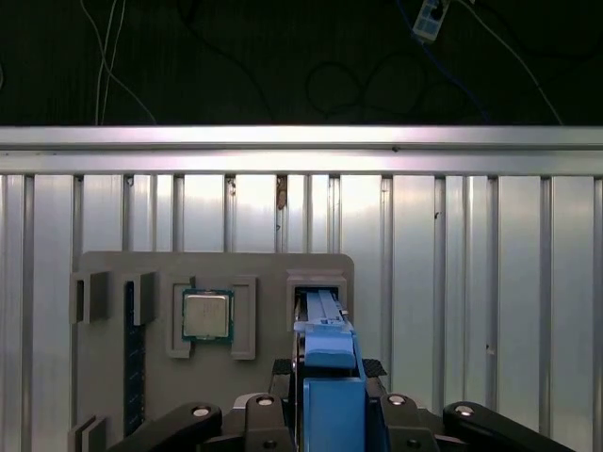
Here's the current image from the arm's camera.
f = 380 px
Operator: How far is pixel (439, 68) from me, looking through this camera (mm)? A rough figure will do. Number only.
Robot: 1099
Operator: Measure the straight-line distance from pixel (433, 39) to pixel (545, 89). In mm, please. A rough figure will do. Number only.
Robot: 363
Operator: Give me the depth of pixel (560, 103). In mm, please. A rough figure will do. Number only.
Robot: 1090
